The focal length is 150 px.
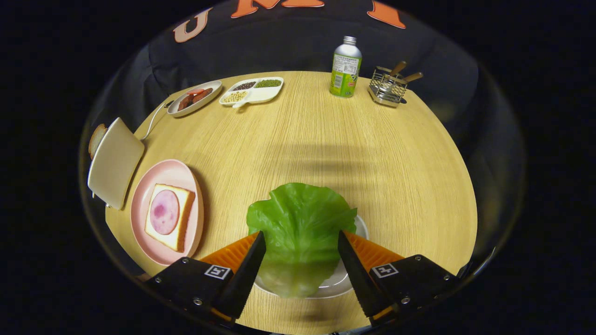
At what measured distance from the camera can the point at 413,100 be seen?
0.35 metres

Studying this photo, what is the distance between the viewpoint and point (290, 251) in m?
0.13

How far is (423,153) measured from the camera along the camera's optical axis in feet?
0.76

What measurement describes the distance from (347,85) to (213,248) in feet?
1.38

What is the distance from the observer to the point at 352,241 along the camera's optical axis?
0.379 feet

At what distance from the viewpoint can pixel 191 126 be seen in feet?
0.94

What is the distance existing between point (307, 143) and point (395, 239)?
21.2cm

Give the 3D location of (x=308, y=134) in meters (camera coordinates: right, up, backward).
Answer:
(0.010, 0.077, -0.252)

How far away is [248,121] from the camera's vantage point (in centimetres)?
27.6

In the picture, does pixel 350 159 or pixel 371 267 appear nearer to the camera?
pixel 371 267

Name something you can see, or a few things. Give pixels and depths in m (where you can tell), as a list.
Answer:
- small white tray (342, 284)
- cream toaster (114, 160)
- wire caddy (388, 85)
- green-labelled bottle (345, 67): 0.230 m
- pink plate (140, 209)
- green lettuce leaf (300, 223): 0.138 m

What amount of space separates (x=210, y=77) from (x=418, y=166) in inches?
38.08

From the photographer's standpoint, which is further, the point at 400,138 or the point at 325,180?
the point at 400,138

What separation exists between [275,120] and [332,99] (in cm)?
14.7

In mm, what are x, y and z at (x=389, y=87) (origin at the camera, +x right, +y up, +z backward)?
(209, 236, -265)

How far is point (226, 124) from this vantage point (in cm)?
27.6

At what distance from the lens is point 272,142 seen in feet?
0.80
